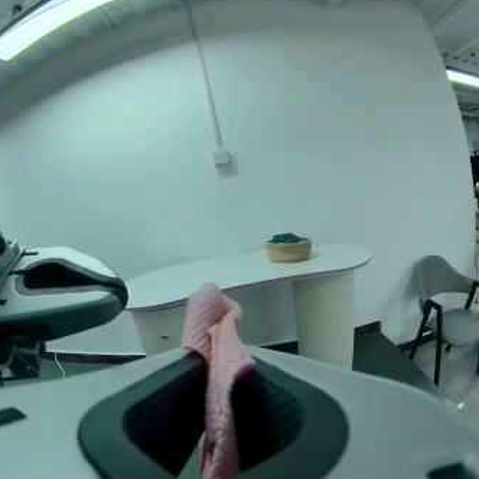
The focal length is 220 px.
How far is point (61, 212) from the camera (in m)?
1.388
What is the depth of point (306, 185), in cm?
122.1
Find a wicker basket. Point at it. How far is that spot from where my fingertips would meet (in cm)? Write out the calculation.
Where the fingertips would meet: pixel (203, 338), depth ≈ 10.7 cm
Wicker basket: pixel (280, 253), depth ≈ 94.3 cm
Ahead = object depth − fingertip depth = 94.3 − 10.7 = 83.6 cm
Right of the fingertips ≈ 29.0 cm
Down from the fingertips ≈ 2.1 cm
Distance = √(ahead² + right² + down²) = √(83.6² + 29.0² + 2.1²) = 88.5 cm
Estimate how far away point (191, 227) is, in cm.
131.5
